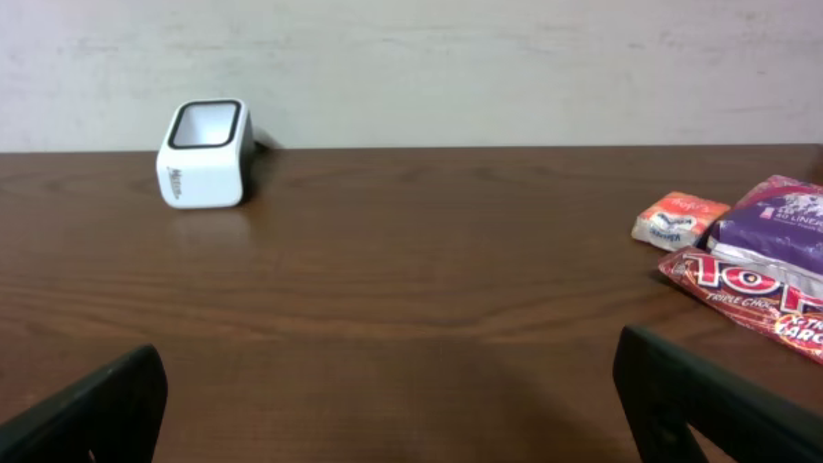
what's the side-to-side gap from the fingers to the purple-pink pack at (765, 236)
right by 28.7 centimetres
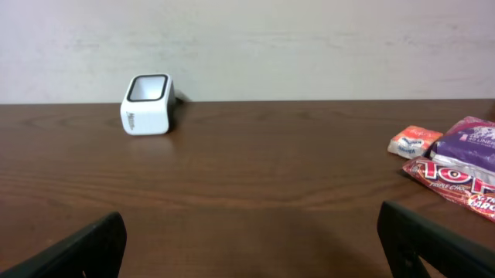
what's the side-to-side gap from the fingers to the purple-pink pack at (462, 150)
right by 28.6 centimetres
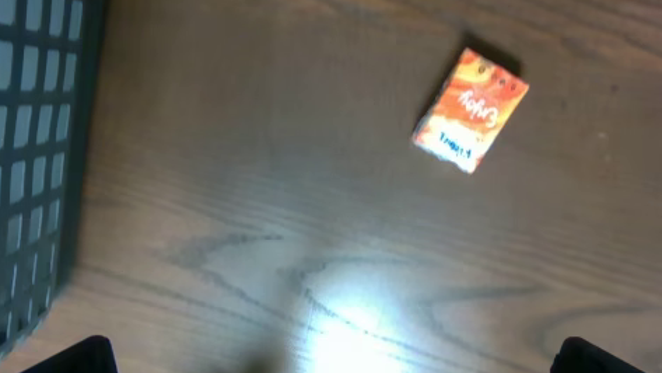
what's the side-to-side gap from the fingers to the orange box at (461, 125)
right by 9.1 centimetres
